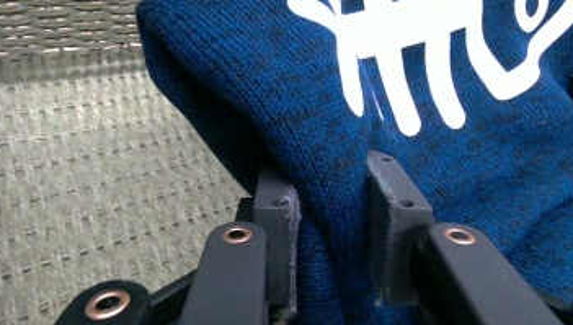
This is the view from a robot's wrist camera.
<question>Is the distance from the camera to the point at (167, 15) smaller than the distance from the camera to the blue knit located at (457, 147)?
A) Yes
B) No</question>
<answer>A) Yes</answer>
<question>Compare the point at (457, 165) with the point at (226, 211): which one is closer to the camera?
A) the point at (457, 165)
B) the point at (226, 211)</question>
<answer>A) the point at (457, 165)</answer>
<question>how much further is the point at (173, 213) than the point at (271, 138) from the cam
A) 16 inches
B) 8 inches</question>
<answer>B) 8 inches</answer>
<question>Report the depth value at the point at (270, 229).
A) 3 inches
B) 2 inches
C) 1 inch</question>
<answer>A) 3 inches</answer>
